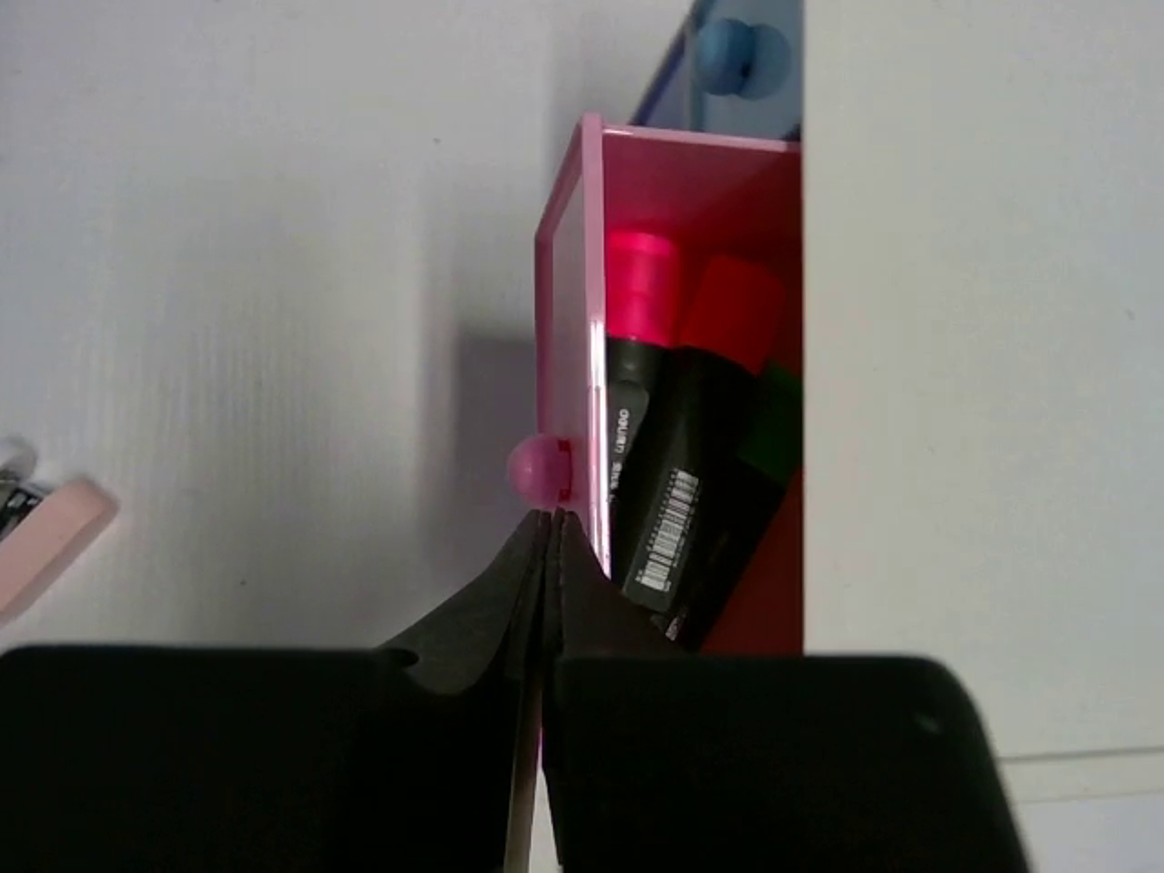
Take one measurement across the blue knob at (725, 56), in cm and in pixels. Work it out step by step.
Actual size ≈ 1.6 cm
Edge pixels: (694, 50), (751, 62)
Size in the image = √((751 − 694)² + (62 − 50)²) = 58 px
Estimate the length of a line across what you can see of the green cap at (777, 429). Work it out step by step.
Actual size ≈ 2.7 cm
Edge pixels: (764, 474), (793, 377)
Size in the image = √((793 − 764)² + (474 − 377)²) = 101 px
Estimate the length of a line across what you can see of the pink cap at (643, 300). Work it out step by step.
Actual size ≈ 2.9 cm
Edge pixels: (643, 233), (643, 341)
Size in the image = 341 − 233 = 108 px
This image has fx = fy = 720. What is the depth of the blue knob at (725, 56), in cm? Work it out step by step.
Depth = focal length × actual size ÷ size in the image = 720 × 1.6 ÷ 58 = 19.9 cm
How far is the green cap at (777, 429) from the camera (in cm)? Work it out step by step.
Depth = focal length × actual size ÷ size in the image = 720 × 2.7 ÷ 101 = 19.2 cm
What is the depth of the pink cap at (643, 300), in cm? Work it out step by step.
Depth = focal length × actual size ÷ size in the image = 720 × 2.9 ÷ 108 = 19.3 cm
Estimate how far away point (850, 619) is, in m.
0.152
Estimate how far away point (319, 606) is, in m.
0.280
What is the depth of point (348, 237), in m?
0.289
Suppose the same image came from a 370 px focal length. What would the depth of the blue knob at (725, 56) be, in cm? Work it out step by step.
Depth = focal length × actual size ÷ size in the image = 370 × 1.6 ÷ 58 = 10.2 cm
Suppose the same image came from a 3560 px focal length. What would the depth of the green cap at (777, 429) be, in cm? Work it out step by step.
Depth = focal length × actual size ÷ size in the image = 3560 × 2.7 ÷ 101 = 95.2 cm
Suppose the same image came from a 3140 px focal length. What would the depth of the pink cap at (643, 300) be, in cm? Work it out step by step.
Depth = focal length × actual size ÷ size in the image = 3140 × 2.9 ÷ 108 = 84.3 cm
